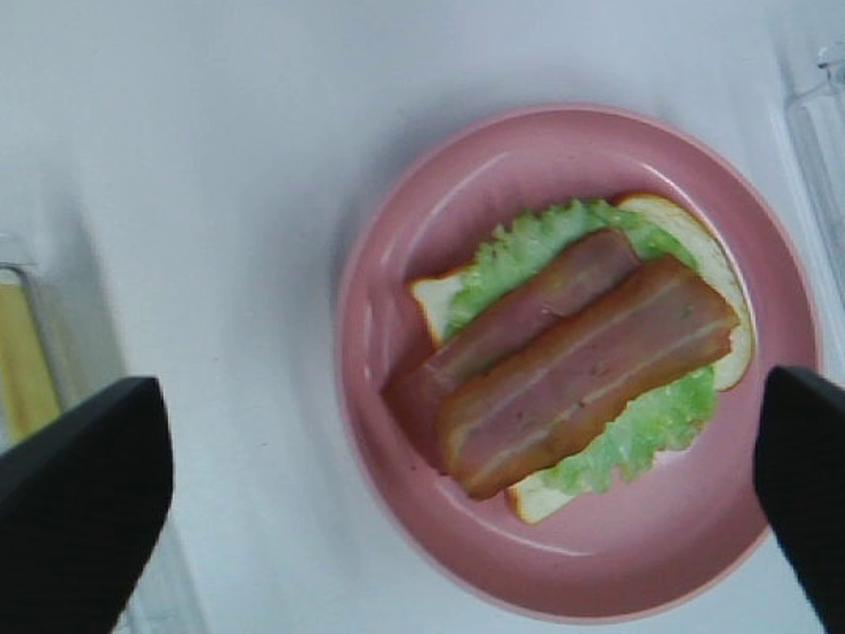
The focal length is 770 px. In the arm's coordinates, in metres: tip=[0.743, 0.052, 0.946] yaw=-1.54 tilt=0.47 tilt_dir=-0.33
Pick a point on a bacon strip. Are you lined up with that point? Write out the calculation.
Bacon strip: at (534, 410)
Where the gripper would land: (367, 333)
Offset right in the image ≈ 0.063 m
Offset up in the image ≈ -0.028 m
Image right, in the arm's axes = (cos(yaw), sin(yaw)) = (cos(-1.54), sin(-1.54)) = (0.031, -1.000)
Image up, in the arm's axes = (-sin(yaw), cos(yaw)) = (1.000, 0.031)
Move = offset right × image right + offset up × image up = 0.063 × (0.031, -1.000) + (-0.028) × (1.000, 0.031) = (-0.026, -0.064) m
Goal = tip + move = (0.743, 0.052) + (-0.026, -0.064) = (0.717, -0.012) m
Length of the move = √((-0.026)² + (-0.064)²) = 0.069 m
Lined up (within 0.02 m)? 0.069 ≥ 0.02, so no
